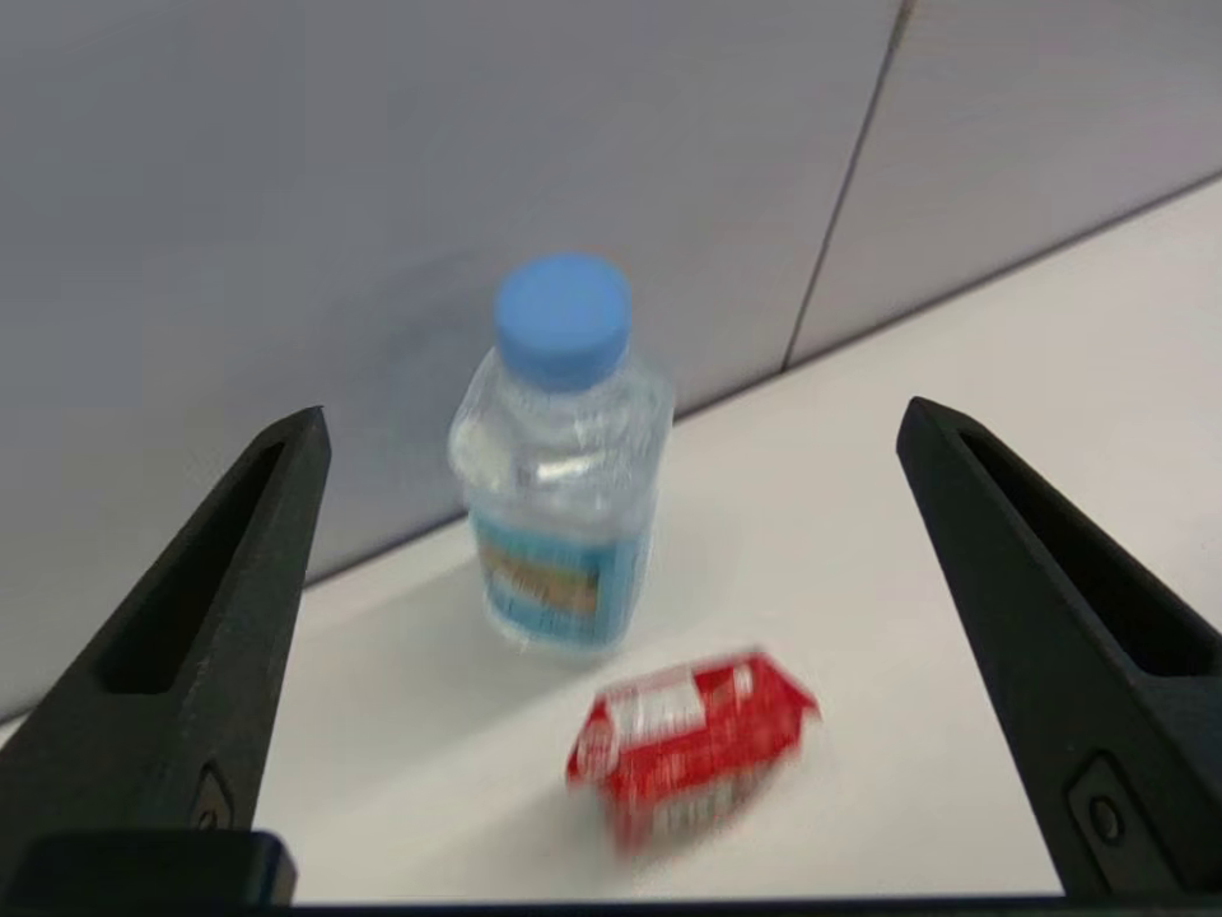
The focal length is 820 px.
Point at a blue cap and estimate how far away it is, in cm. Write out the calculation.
Position in the image: (564, 294)
Opposite edges: (495, 322), (629, 322)
Span in the image = 629 − 495 = 134 px
Actual span ≈ 3.4 cm
Distance = focal length × actual span ÷ span in the image = 820 × 3.4 ÷ 134 = 20.8 cm
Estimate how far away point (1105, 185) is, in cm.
42.1
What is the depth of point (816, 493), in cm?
37.1
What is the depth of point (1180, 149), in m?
0.43
